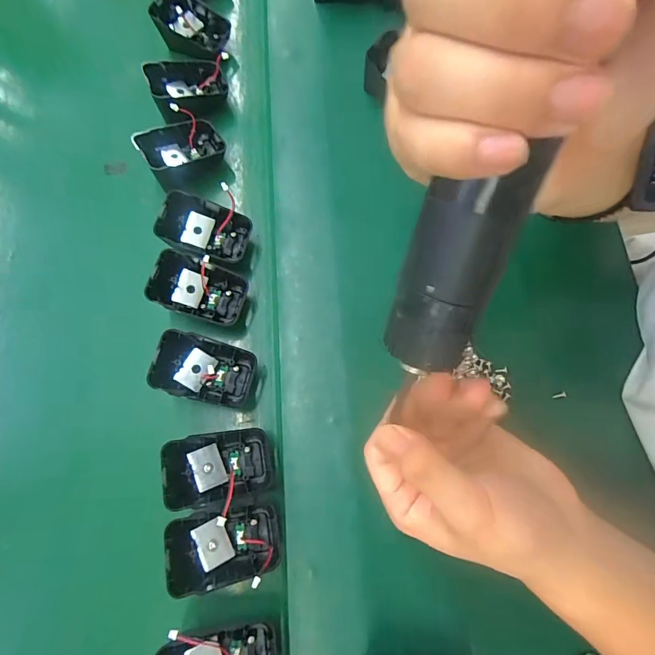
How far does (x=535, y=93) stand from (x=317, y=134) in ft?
0.98

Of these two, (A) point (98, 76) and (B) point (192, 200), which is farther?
(A) point (98, 76)

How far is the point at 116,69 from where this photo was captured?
3.067ft

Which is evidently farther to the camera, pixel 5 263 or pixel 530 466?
pixel 5 263

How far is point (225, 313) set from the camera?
1.058ft

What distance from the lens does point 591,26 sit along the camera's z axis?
0.09 metres

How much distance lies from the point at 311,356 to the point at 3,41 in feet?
2.89

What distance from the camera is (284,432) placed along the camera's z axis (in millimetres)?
296

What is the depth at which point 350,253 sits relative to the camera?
1.098 feet

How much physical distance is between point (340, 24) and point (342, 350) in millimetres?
343

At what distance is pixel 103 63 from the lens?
0.92 metres

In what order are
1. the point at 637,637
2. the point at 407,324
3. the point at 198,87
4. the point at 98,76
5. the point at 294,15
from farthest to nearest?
the point at 98,76
the point at 294,15
the point at 198,87
the point at 637,637
the point at 407,324

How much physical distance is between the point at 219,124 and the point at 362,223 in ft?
0.55

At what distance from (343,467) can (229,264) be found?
18.7 cm

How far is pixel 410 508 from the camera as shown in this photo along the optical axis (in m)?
0.21

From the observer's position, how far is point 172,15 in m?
0.38

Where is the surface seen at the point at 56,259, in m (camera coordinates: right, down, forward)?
(-0.242, -0.061, 0.356)

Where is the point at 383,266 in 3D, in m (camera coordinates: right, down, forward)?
(0.046, -0.050, 0.329)

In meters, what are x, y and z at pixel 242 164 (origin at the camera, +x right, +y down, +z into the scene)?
(-0.079, -0.151, 0.368)

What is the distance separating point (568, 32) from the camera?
0.296 ft

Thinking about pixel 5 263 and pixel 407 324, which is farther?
pixel 5 263

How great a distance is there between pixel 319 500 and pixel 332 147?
0.979ft

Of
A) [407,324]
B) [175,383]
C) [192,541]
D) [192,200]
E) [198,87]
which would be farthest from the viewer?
[198,87]
